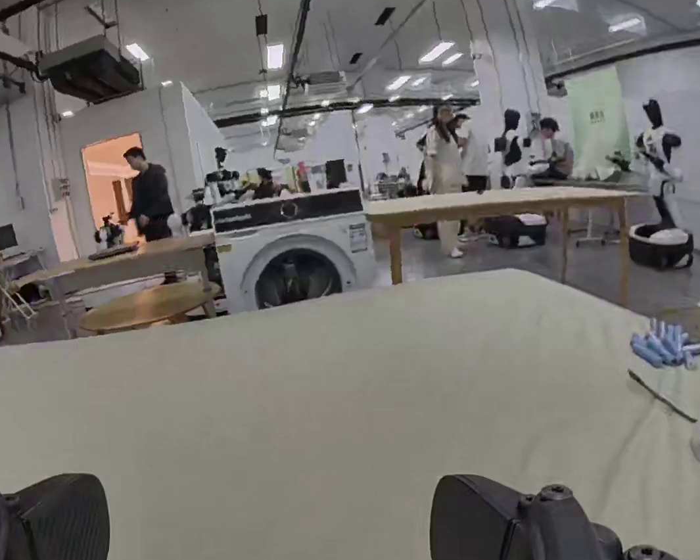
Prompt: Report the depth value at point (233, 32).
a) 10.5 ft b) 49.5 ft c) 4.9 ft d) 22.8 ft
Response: d

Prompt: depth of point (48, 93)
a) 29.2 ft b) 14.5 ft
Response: b

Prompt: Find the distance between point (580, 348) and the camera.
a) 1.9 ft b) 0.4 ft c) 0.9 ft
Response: a

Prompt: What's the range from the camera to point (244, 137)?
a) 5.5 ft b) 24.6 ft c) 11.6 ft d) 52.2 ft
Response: b

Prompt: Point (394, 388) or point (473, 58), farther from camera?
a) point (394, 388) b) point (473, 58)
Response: b

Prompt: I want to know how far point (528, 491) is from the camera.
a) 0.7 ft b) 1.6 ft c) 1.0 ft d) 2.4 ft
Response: c

